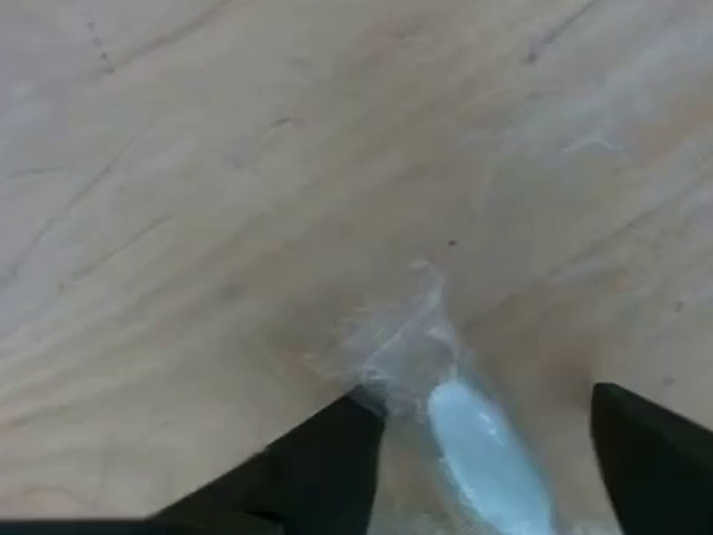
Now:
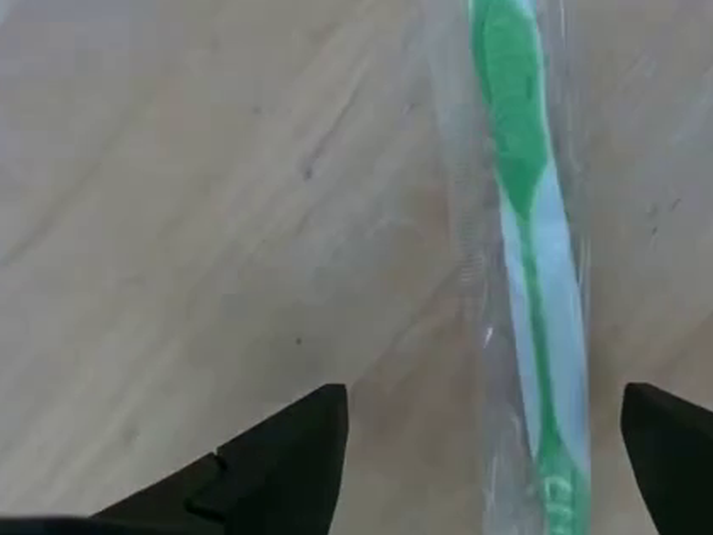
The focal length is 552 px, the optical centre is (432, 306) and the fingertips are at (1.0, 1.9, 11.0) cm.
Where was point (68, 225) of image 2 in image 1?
out of view
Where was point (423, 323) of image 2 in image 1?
[585, 264]
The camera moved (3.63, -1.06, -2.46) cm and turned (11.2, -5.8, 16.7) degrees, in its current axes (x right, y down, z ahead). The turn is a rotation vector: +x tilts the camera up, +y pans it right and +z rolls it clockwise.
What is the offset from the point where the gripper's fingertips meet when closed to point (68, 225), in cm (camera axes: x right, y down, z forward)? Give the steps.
Same point in image 1: out of view, so can't triangulate
Estimated depth ~ 10.9 cm
Right of the camera = (x - centre x) * depth / focal length = (68 - 432) * 10.9 / 552 = -7.2 cm
Down from the camera = (y - centre y) * depth / focal length = (225 - 306) * 10.9 / 552 = -1.6 cm
From the fingertips = (right, down, depth) - fingertips = (-7.2, -1.6, 10.9) - (1.0, 1.9, 11.0) = (-8.2, -3.5, -0.1) cm
Would the fingertips close on that exact spot? no
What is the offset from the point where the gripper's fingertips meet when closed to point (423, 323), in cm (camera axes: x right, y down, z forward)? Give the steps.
Same point in image 1: (585, 264)
Lens distortion: small
Without the rotation = (585, 264) rotated by (-11.2, 5.8, -16.7) degrees = (642, 319)
Parallax in x = 642 - 423 = 219 px
Pixels from centre = 642 - 432 = 210 px
Depth = (focal length * move right - pixels from centre * move ahead) / parallax = (552 * 3.63 - 210 * (-2.46)) / 219 = (2003.76 - (-516.6)) / 219 = 2520.36 / 219 = 11.5 cm
Right of the camera = (x - centre x) * depth / focal length = (423 - 432) * 11.5 / 552 = -0.2 cm
Down from the camera = (y - centre y) * depth / focal length = (323 - 306) * 11.5 / 552 = 0.4 cm
From the fingertips = (right, down, depth) - fingertips = (-0.2, 0.4, 11.5) - (1.0, 1.9, 11.0) = (-1.2, -1.5, 0.5) cm
Would the fingertips close on that exact spot? maybe
